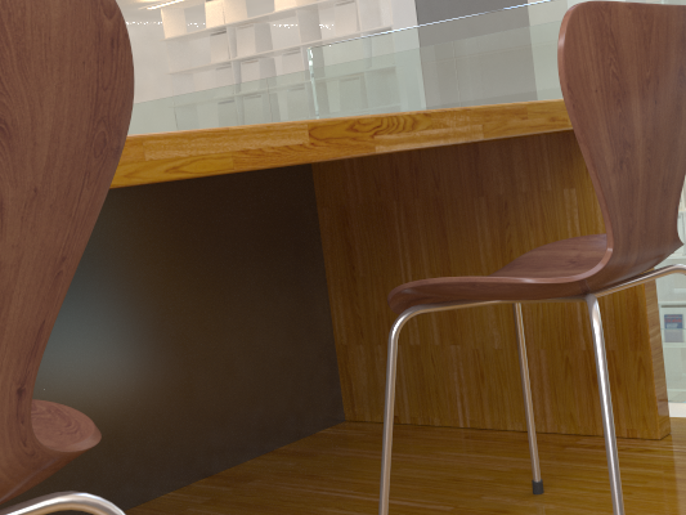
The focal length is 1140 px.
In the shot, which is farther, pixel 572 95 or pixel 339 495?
pixel 339 495

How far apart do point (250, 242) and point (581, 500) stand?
0.86 meters

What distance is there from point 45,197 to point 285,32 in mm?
14280

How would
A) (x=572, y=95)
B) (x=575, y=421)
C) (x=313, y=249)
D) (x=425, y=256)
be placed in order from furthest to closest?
1. (x=313, y=249)
2. (x=425, y=256)
3. (x=575, y=421)
4. (x=572, y=95)

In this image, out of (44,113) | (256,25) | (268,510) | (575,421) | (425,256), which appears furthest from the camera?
(256,25)

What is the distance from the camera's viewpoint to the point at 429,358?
2.28 meters

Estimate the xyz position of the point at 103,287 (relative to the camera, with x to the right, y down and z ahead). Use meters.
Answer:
(-0.41, 0.05, 1.98)

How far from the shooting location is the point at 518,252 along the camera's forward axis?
211cm

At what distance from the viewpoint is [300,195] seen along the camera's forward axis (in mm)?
2372

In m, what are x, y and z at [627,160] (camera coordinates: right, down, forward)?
(0.33, -0.11, 1.31)

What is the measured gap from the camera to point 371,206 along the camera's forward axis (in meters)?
2.31

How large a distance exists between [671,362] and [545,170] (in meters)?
0.43

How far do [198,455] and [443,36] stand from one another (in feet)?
3.08

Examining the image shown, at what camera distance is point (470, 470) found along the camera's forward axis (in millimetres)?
1954

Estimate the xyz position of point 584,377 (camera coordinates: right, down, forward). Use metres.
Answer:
(0.44, 0.22, 2.06)

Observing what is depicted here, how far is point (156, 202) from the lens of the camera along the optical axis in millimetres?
2080

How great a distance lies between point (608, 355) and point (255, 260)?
0.71 m

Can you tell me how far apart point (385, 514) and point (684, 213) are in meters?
0.89

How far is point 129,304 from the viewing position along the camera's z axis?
2023mm

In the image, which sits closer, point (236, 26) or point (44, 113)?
point (44, 113)

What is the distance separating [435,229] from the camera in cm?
222

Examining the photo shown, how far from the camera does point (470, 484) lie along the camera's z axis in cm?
187

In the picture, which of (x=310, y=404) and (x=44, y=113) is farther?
(x=310, y=404)
